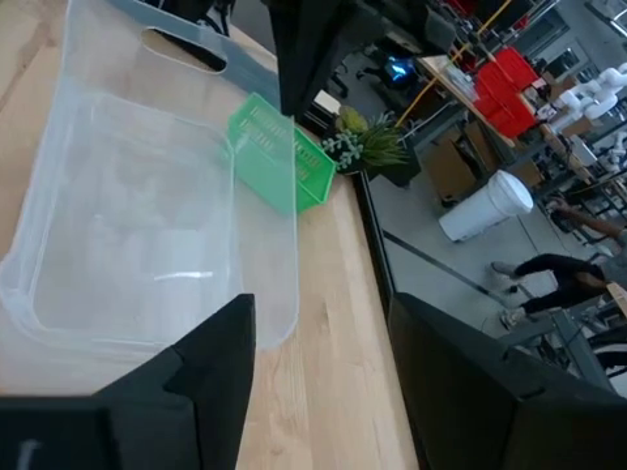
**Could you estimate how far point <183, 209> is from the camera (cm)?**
About 40.9 centimetres from the camera.

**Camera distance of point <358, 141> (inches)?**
25.7 inches or so.

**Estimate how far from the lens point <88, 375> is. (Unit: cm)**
Somewhere near 27.2 centimetres.

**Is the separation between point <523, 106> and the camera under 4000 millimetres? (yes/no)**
Yes

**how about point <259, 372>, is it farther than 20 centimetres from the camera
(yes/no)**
Yes

